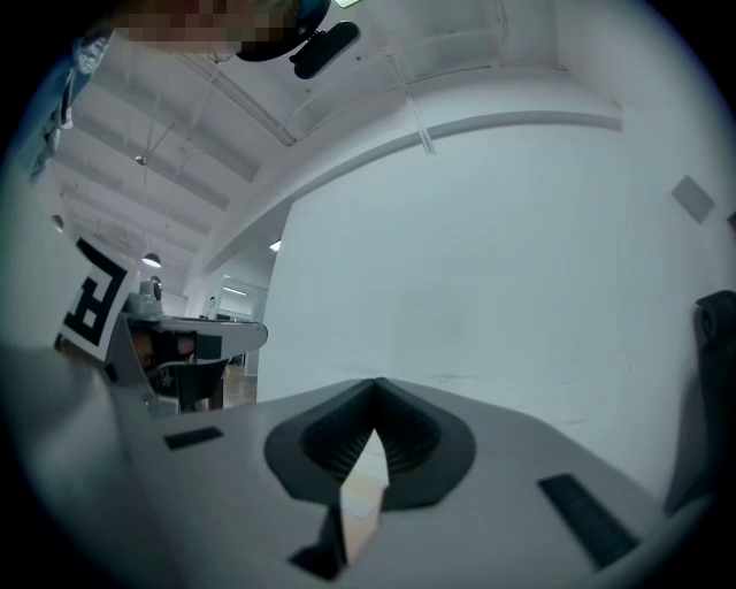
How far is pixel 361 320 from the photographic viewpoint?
23.76 inches

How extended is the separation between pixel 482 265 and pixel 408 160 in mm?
642

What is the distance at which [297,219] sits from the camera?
104.7 centimetres

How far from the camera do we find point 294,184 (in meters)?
1.149

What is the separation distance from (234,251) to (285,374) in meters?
2.105

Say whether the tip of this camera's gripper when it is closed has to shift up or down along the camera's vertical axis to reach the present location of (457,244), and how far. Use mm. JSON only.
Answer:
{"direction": "up", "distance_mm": 211}

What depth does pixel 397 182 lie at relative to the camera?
710mm

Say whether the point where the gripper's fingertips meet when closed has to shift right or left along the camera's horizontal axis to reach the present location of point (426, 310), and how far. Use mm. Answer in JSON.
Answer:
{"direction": "right", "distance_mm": 168}

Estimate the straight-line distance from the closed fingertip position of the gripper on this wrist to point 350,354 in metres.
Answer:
0.511

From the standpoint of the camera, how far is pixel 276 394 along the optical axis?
2.350 feet

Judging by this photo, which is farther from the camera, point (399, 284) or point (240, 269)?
point (240, 269)

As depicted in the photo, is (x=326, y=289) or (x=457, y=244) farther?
(x=326, y=289)

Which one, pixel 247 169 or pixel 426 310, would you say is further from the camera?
pixel 247 169

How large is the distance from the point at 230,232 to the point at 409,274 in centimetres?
252.6

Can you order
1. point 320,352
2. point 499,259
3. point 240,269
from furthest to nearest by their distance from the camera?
1. point 240,269
2. point 320,352
3. point 499,259

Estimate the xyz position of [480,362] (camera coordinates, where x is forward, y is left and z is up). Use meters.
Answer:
(0.395, -0.282, -0.181)

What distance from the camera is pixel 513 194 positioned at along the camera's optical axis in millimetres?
449

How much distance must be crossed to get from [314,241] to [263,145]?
8.089 feet

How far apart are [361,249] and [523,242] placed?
57.1 centimetres

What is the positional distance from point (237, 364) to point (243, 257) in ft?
10.142

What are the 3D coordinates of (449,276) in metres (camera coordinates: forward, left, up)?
(0.498, -0.232, 0.052)

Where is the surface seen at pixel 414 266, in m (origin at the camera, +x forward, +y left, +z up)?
(0.563, -0.140, 0.092)

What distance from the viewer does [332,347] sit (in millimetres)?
632

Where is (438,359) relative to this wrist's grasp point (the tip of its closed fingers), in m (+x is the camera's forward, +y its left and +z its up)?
(0.343, -0.192, -0.129)

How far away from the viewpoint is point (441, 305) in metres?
0.488

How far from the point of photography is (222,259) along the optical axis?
2.163 metres

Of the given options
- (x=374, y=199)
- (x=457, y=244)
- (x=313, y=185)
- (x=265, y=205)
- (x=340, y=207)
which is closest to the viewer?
(x=457, y=244)
